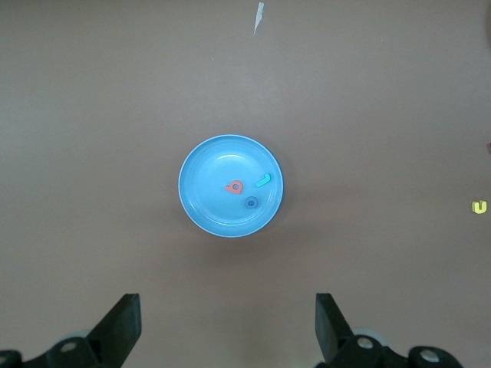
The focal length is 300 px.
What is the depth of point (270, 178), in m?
0.572
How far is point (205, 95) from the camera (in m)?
0.555
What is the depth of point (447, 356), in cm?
9.4
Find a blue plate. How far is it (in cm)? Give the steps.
Pixel: (231, 179)
Edge pixels: (179, 186), (282, 186)
Size in the image = 282 - 179 = 103 px
Physical size ≈ 19.6 cm
Depth = focal length · physical size / size in the image = 300 · 19.6 / 103 = 57.1 cm
